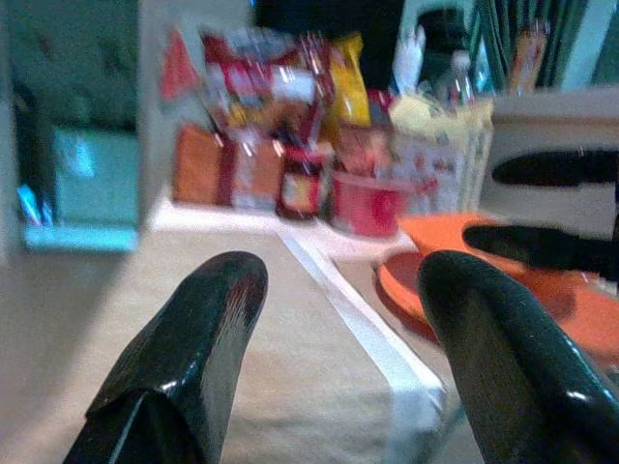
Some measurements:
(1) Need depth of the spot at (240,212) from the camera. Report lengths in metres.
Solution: The picture puts the spot at (240,212) at a depth of 0.594 m.
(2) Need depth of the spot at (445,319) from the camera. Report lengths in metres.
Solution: The picture puts the spot at (445,319) at a depth of 0.091 m.
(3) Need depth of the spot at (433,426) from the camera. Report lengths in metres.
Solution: The picture puts the spot at (433,426) at a depth of 0.258 m.
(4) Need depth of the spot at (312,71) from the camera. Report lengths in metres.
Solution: The picture puts the spot at (312,71) at a depth of 0.576 m.
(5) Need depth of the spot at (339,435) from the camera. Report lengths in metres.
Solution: The picture puts the spot at (339,435) at a depth of 0.228 m.
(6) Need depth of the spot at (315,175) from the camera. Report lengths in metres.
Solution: The picture puts the spot at (315,175) at a depth of 0.573 m.
